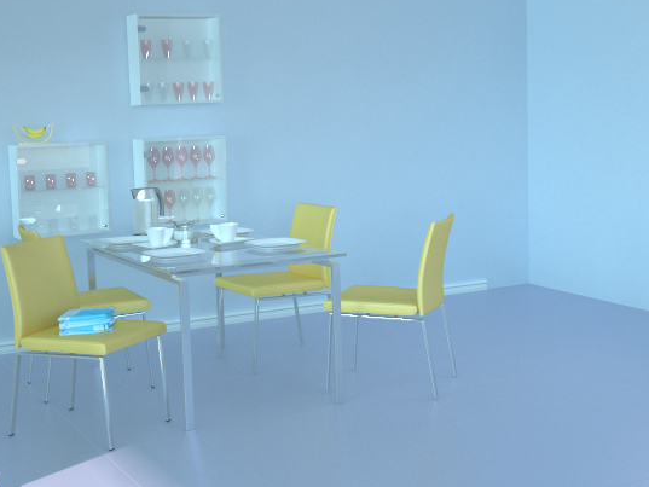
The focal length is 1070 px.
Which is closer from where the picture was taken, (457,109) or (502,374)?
(502,374)

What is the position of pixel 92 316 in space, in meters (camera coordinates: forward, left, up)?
(3.84, 0.84, -0.26)

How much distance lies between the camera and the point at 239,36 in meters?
5.67

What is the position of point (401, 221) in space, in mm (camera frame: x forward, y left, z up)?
(6280, -450, 128)

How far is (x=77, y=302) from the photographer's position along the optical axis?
4119 millimetres

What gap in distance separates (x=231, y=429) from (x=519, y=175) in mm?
3336

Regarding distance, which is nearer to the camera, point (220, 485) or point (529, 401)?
point (220, 485)

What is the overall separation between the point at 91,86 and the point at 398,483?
9.38 feet

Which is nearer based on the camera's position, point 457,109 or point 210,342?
point 210,342

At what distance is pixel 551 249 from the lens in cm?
656

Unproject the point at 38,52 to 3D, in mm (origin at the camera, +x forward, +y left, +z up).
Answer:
(5160, 1398, 932)

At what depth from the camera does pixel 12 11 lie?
5077mm

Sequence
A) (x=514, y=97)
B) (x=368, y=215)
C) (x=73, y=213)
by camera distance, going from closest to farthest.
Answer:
(x=73, y=213) → (x=368, y=215) → (x=514, y=97)

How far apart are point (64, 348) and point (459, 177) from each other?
330 centimetres

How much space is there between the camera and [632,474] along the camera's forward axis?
11.1ft

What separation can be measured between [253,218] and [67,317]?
209 centimetres

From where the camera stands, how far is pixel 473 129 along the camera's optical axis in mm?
6462

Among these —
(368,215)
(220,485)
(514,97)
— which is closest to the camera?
(220,485)

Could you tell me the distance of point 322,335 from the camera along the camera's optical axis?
5.45m

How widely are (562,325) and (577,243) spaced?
3.09ft

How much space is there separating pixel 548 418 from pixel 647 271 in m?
2.14

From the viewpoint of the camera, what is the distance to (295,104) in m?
5.87

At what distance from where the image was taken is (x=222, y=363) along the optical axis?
492 centimetres
